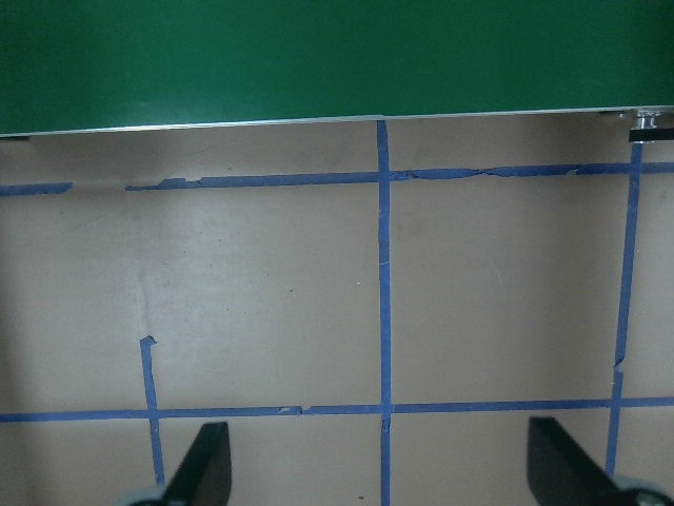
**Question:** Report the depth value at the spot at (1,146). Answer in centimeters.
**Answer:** 47.2 cm, roughly.

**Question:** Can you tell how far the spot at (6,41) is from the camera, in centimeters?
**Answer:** 38.8 cm or so.

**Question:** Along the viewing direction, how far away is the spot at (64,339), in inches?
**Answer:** Looks like 20.0 in.

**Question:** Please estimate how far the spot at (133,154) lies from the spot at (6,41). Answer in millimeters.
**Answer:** 130 mm or so.

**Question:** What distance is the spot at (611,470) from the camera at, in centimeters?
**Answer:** About 52.3 cm from the camera.

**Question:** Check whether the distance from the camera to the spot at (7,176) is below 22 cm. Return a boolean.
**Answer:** False

